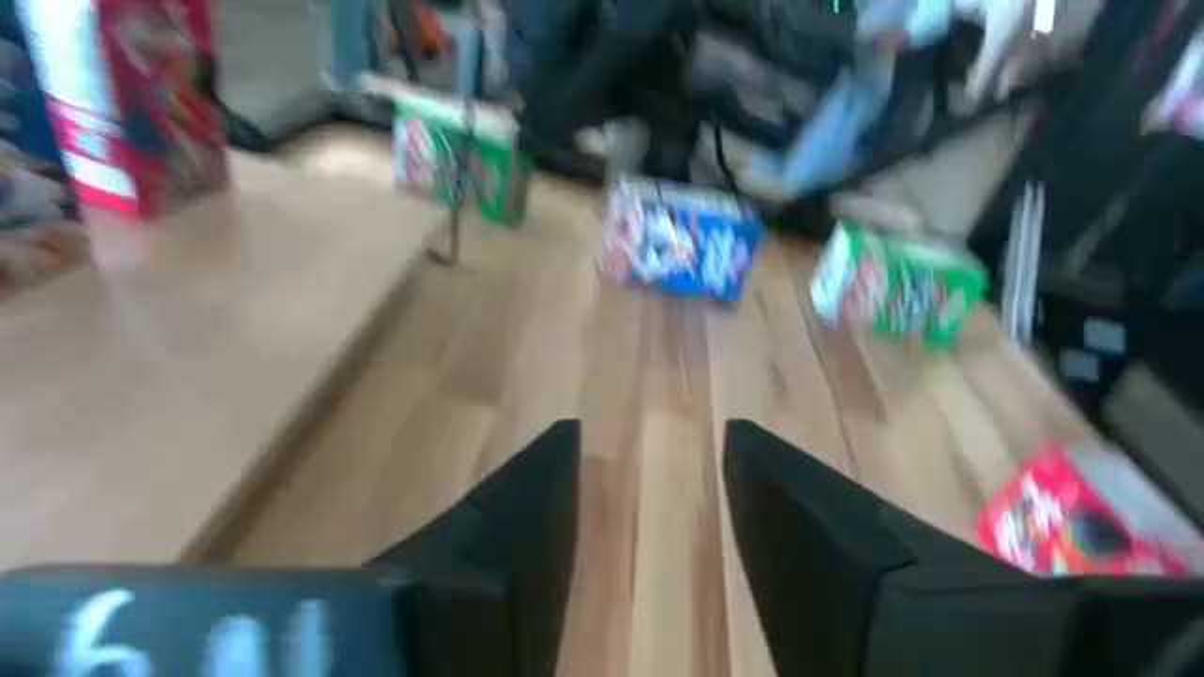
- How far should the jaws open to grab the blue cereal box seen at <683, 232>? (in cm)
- 12 centimeters.
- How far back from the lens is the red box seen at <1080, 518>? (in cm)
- 29 centimeters.
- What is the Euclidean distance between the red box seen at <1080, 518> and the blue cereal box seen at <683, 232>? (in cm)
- 31 centimeters.
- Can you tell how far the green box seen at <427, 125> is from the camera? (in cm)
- 52 centimeters.
